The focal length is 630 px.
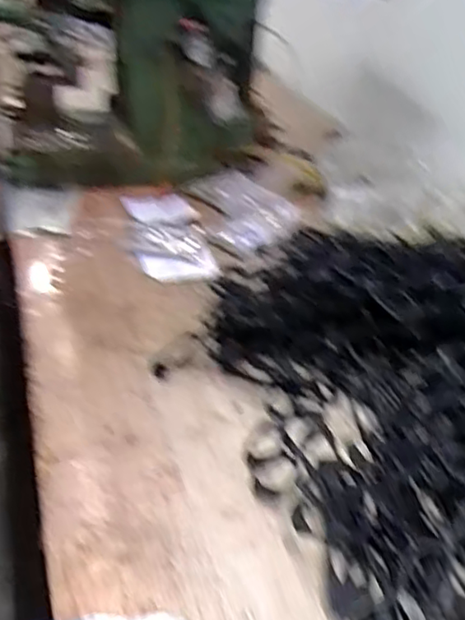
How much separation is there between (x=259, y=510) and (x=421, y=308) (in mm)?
311

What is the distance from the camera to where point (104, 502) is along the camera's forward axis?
1.956 ft

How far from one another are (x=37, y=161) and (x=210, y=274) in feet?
1.344

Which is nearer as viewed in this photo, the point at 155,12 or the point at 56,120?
the point at 155,12

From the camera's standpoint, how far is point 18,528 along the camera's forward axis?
1640 mm

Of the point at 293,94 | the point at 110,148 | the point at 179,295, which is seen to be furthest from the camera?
the point at 293,94

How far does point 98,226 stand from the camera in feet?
3.544

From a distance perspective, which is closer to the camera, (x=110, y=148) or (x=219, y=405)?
(x=219, y=405)

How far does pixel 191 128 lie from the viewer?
117.5 centimetres

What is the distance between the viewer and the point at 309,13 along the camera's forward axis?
1.266 meters

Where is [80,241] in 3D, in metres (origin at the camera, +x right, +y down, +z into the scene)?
(-0.238, -0.106, 1.045)

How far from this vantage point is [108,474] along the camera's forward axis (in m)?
0.628

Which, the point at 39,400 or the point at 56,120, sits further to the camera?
the point at 56,120

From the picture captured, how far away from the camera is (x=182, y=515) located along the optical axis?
1.959ft

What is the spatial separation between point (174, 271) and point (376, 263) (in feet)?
1.049

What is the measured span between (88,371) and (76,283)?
8.50 inches

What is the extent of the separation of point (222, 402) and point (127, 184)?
25.46 inches

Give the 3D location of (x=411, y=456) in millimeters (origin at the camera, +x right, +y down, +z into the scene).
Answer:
(178, 146, 609)

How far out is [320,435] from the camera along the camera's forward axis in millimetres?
689

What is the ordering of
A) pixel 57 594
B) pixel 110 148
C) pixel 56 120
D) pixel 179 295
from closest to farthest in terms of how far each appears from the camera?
pixel 57 594
pixel 179 295
pixel 110 148
pixel 56 120

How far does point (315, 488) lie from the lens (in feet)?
1.911

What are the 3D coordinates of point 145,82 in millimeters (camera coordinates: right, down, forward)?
(-144, -382, 1134)

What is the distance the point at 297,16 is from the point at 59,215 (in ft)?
1.978
